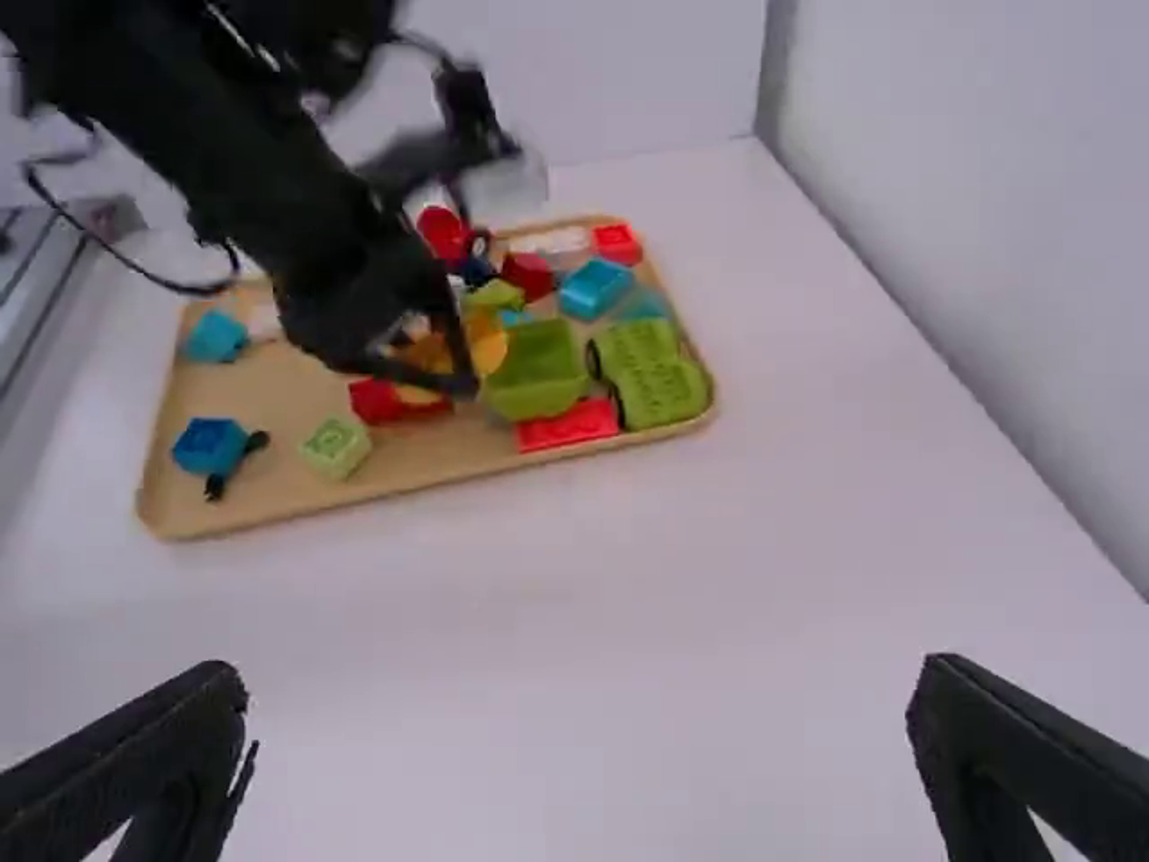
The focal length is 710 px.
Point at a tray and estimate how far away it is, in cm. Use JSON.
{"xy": [277, 390], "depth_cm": 51.1}
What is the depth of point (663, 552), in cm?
40.3
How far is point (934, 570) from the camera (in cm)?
38.6
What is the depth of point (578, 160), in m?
0.729
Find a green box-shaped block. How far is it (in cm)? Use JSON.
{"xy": [336, 448], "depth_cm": 43.9}
